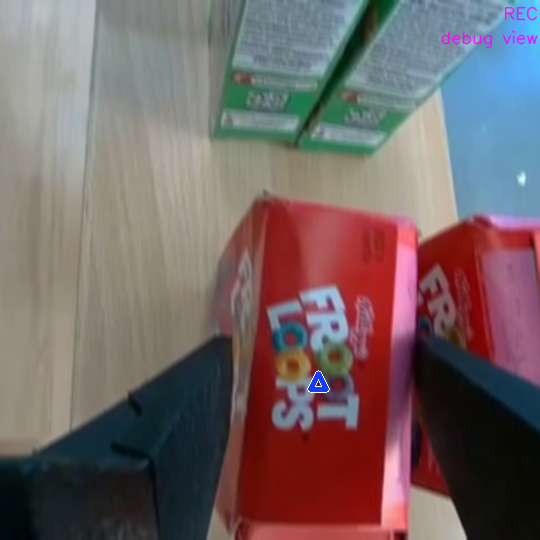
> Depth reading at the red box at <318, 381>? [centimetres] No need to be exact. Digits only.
10
